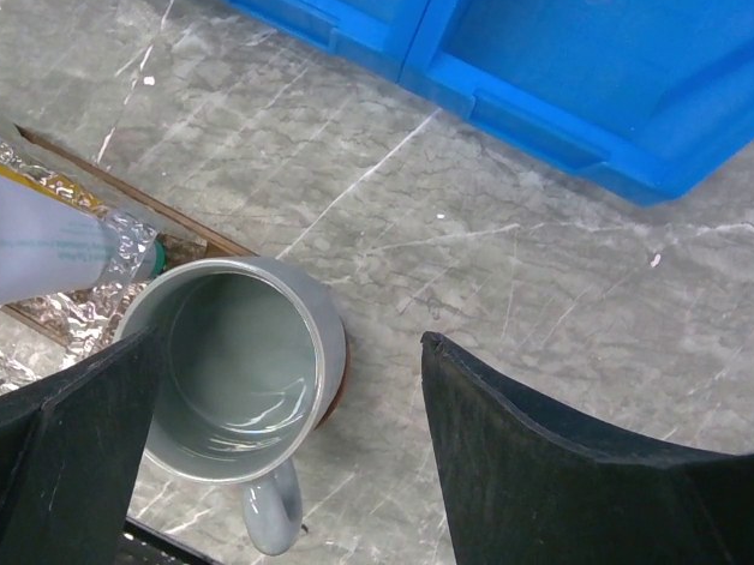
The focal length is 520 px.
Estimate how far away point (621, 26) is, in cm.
30.8
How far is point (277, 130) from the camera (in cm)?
32.4
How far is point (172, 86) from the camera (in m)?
0.330
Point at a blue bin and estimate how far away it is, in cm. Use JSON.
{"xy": [626, 79], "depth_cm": 30.7}
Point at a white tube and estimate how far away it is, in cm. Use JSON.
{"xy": [11, 247], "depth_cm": 16.9}
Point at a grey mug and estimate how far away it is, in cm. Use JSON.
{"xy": [244, 313], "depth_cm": 28.9}
